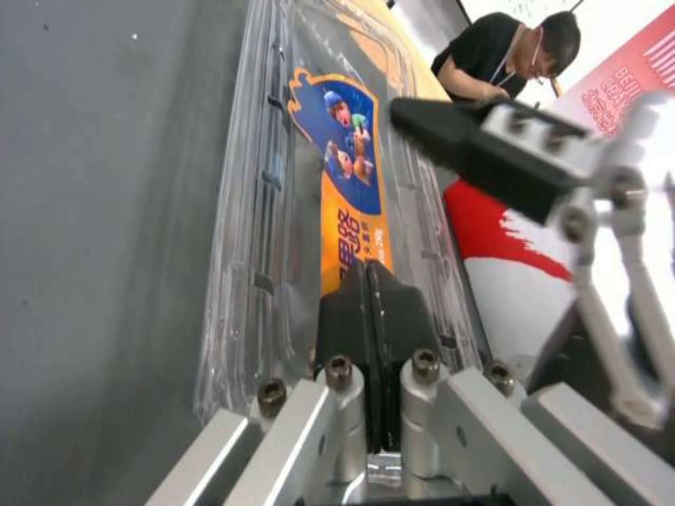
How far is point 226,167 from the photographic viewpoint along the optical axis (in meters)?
0.15

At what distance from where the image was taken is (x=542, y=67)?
1.53 meters

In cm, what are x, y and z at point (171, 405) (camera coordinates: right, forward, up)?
(-4.8, 10.0, -3.3)

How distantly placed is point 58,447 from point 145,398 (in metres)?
0.02

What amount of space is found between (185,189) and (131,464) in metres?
0.07

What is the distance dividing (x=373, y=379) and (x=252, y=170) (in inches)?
4.06

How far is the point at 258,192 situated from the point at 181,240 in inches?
1.96

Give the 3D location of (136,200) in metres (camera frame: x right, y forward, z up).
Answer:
(-0.068, 0.115, 0.014)

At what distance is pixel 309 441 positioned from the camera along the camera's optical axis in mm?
76

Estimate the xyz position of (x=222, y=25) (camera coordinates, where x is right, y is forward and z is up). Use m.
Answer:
(-0.064, 0.192, 0.098)

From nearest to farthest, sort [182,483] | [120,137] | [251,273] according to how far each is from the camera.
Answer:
[182,483], [120,137], [251,273]

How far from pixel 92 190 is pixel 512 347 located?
0.30m

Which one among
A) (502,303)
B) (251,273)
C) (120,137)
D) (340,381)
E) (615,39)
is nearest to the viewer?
(340,381)

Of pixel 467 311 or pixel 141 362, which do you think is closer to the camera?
pixel 141 362

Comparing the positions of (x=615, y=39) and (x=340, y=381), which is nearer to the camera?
(x=340, y=381)

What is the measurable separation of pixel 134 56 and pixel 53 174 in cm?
5.8

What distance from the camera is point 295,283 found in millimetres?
160

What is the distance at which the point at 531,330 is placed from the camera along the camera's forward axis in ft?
0.91

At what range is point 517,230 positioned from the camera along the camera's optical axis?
0.30 m

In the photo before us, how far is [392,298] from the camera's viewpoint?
0.12 metres

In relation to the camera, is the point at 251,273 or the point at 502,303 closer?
the point at 251,273

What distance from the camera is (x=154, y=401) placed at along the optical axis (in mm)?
97

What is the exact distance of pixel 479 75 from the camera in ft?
5.39
